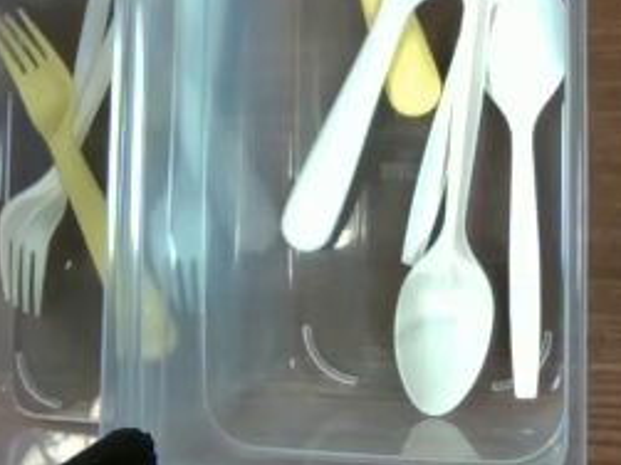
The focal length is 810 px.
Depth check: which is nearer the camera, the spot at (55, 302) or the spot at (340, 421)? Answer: The spot at (340, 421).
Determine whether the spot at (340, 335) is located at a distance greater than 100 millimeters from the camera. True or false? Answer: True.
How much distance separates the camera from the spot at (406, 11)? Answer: 302 millimeters.
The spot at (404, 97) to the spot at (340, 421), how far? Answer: 130 millimeters.
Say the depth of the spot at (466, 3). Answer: 297 millimeters.
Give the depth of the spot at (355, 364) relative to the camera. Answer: 327 millimeters.
